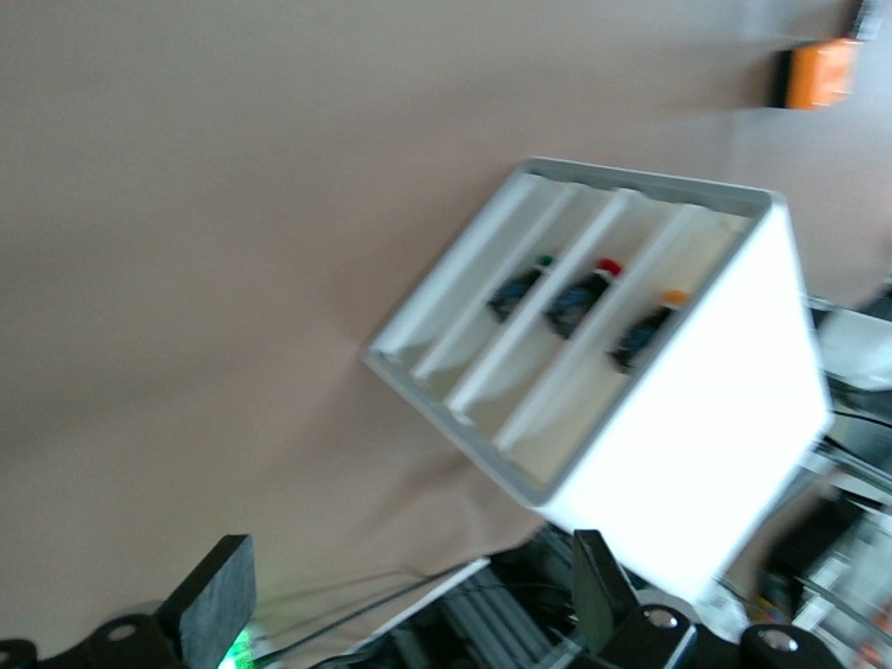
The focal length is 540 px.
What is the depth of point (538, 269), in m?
0.524
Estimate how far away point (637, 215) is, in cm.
47.4
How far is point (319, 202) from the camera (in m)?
0.493
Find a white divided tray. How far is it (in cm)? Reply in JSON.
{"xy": [666, 456], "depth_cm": 41.4}
